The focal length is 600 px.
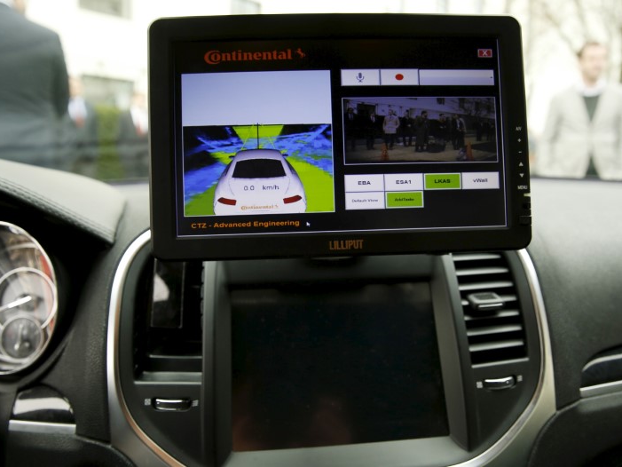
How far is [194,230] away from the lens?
1254 millimetres

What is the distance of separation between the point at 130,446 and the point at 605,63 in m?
2.29

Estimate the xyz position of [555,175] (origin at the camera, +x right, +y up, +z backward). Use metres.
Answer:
(1.00, 0.24, -2.47)

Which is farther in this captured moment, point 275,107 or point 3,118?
point 3,118

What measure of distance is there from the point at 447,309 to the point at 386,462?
397 millimetres

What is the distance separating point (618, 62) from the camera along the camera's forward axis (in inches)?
99.3

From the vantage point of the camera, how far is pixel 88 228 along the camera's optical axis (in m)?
1.48

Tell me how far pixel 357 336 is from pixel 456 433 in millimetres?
337

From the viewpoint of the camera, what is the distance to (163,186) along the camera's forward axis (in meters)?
1.22

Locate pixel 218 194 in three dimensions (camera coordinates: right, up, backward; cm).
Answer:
(-19, 8, -124)

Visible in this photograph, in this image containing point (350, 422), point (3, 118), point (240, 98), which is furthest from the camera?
point (3, 118)

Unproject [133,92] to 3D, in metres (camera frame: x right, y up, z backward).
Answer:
(-0.59, 0.47, -2.01)

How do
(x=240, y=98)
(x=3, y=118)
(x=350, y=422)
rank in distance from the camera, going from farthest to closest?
(x=3, y=118) → (x=350, y=422) → (x=240, y=98)

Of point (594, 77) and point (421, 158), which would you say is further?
point (594, 77)

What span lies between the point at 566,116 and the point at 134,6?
1.74 m

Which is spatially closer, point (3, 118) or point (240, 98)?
point (240, 98)

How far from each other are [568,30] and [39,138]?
2.15m

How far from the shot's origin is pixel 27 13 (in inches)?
83.5

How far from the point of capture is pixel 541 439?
59.6 inches

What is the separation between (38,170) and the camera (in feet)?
5.25

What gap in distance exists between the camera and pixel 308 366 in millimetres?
1471

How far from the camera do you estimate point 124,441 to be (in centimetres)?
140

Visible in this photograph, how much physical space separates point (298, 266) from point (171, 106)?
49 centimetres
